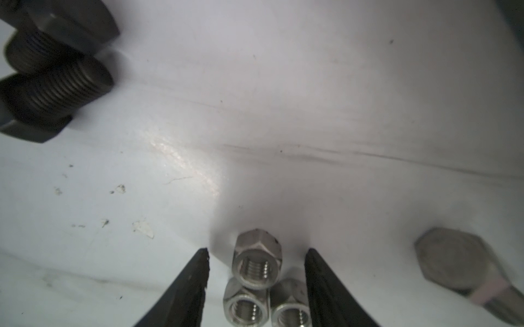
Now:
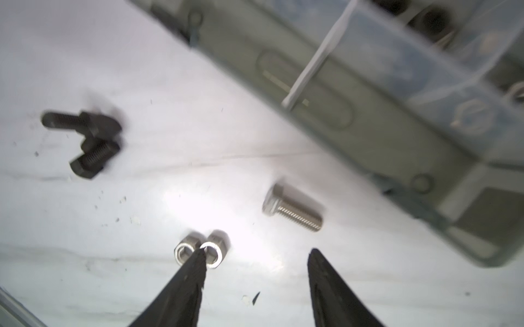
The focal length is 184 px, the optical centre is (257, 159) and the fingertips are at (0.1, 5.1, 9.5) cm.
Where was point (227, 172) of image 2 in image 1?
[358, 184]
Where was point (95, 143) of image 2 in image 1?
[49, 54]
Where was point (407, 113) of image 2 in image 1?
out of view
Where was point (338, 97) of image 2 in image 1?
out of view
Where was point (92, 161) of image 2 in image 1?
[41, 101]
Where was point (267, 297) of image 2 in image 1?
out of view
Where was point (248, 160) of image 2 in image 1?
[410, 169]
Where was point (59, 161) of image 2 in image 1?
out of view
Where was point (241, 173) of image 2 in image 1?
[386, 190]
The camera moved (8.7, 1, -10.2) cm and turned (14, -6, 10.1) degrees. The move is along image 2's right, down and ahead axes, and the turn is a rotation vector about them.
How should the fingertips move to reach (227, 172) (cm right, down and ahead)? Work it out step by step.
Same point in image 1: (358, 184)
Lens distortion: small
With the camera's turn undone = (358, 184) rotated by (-14, 6, -10.1) degrees = (399, 213)
Disparity in x = 399 - 227 = 172 px
Pixels from centre = 399 - 257 = 142 px
Depth = (focal length * move right - pixels from centre * move ahead) / disparity = (184 * 8.7 - 142 * (-10.2)) / 172 = (1600.8 - (-1448.4)) / 172 = 3049.2 / 172 = 17.7 cm
Right of the camera = (x - centre x) * depth / focal length = (227 - 257) * 17.7 / 184 = -2.9 cm
Down from the camera = (y - centre y) * depth / focal length = (172 - 159) * 17.7 / 184 = 1.3 cm
Offset = (right, down, depth) - fingertips = (-2.9, 1.3, 17.7) - (0.1, 5.1, 9.5) = (-3.0, -3.8, 8.2) cm
Between the fingers? no
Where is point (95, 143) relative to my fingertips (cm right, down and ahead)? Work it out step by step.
Same point in image 1: (49, 54)
Lens distortion: small
With the camera's turn undone = (49, 54) rotated by (-14, 6, -10.1) degrees = (92, 143)
Disparity in x = 92 - 95 = -3 px, too small to triangulate
Depth ≈ 18.1 cm
Right of the camera = (x - centre x) * depth / focal length = (95 - 257) * 18.1 / 184 = -15.9 cm
Down from the camera = (y - centre y) * depth / focal length = (143 - 159) * 18.1 / 184 = -1.6 cm
Offset = (right, down, depth) - fingertips = (-15.9, -1.6, 18.1) - (0.1, 5.1, 9.5) = (-16.0, -6.7, 8.6) cm
Between the fingers? no
